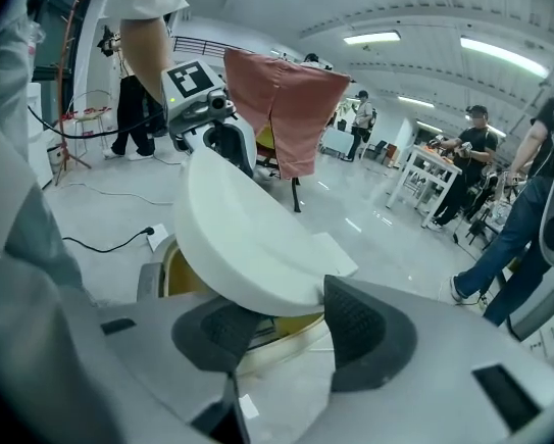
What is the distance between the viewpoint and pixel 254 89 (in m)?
0.56

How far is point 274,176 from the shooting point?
1522 mm

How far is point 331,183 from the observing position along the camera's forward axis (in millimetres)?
1790

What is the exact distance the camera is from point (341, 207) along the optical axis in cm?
130.9

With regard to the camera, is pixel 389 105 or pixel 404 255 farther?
pixel 389 105

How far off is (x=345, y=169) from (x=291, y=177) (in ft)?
7.10

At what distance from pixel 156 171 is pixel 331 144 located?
3.42 meters

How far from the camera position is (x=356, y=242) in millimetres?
958

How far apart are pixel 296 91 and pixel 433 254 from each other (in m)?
1.66

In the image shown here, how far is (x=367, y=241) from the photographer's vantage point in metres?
0.99

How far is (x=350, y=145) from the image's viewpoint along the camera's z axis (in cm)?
309.9

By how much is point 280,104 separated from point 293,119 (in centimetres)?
10.7

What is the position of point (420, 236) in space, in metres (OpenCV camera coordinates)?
(1.454, 0.189, 1.195)

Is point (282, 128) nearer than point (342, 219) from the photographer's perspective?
Yes

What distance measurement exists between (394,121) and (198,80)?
607.9cm

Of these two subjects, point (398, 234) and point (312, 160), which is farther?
point (398, 234)

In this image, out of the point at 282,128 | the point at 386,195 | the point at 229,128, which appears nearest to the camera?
the point at 229,128

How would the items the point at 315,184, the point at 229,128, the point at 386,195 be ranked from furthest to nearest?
the point at 386,195 > the point at 315,184 > the point at 229,128

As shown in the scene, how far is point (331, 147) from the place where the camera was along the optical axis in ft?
10.60

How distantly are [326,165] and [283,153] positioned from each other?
196.8cm

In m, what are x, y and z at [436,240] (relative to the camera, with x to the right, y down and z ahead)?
(1.742, 0.263, 1.202)

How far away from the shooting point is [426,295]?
648mm

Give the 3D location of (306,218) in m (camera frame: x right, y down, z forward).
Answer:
(0.206, -0.020, 1.062)
